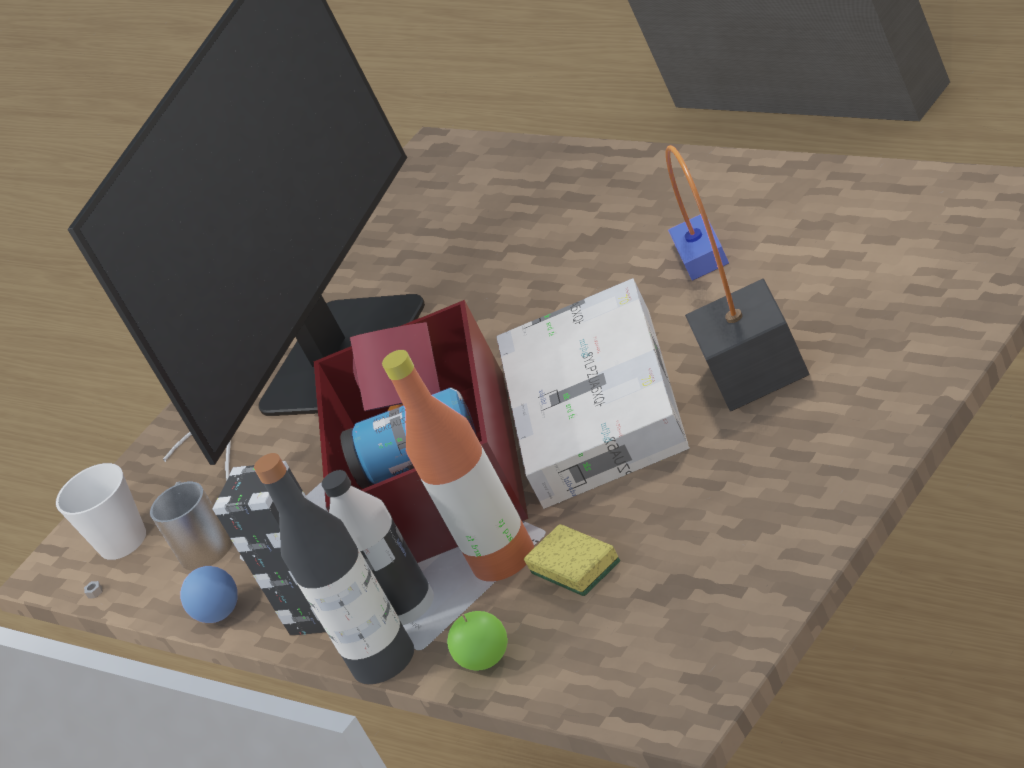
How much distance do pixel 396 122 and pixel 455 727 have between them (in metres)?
1.73

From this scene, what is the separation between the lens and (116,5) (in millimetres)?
6580

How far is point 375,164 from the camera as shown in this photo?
3963 millimetres

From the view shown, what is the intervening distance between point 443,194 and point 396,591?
87.4 cm

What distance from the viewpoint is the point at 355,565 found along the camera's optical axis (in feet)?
10.73

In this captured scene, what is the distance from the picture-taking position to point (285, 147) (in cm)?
379.6

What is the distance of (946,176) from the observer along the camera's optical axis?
3.66 metres

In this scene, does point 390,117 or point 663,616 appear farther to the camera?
point 390,117

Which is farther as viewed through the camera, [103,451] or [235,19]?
[103,451]

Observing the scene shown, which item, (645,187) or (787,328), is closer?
(787,328)

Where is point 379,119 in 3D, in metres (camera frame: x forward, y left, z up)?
(3.977, 0.174, 0.347)

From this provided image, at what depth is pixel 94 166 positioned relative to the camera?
6032 millimetres

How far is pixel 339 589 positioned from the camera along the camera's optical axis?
326.5cm

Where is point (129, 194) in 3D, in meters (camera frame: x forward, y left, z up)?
(3.529, 0.446, 0.221)

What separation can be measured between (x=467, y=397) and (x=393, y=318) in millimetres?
239

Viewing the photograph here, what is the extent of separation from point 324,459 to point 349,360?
0.21 meters

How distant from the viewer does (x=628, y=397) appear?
3.47 m
